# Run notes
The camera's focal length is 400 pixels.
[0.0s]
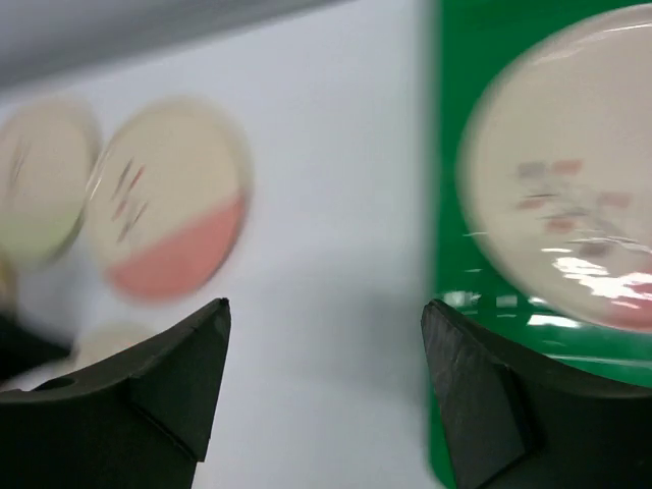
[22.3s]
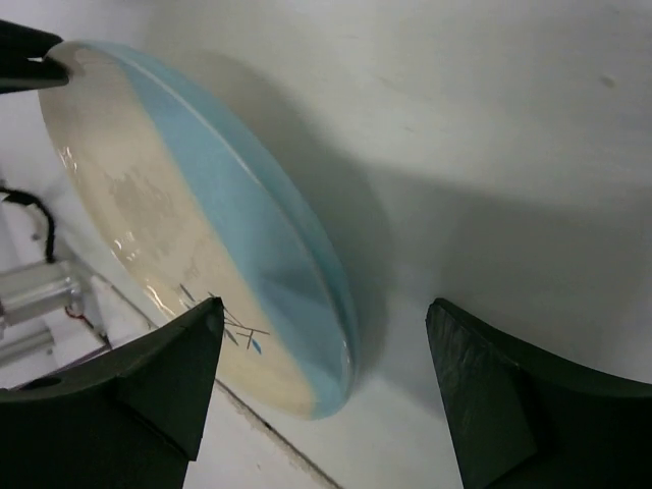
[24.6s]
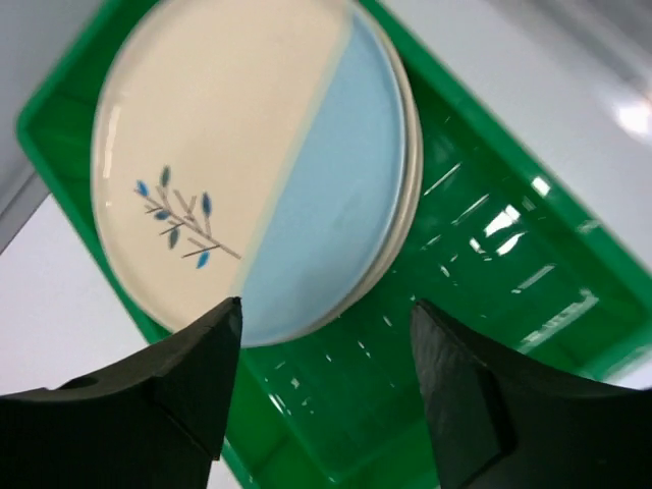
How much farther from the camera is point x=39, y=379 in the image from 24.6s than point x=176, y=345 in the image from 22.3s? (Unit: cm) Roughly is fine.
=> 26 centimetres
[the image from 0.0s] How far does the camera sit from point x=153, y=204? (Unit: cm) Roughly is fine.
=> ~41 centimetres
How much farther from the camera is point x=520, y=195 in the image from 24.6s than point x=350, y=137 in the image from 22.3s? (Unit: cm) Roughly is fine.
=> 8 centimetres
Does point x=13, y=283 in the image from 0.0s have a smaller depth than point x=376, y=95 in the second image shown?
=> nope
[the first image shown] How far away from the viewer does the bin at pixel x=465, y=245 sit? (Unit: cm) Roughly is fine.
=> ~29 centimetres
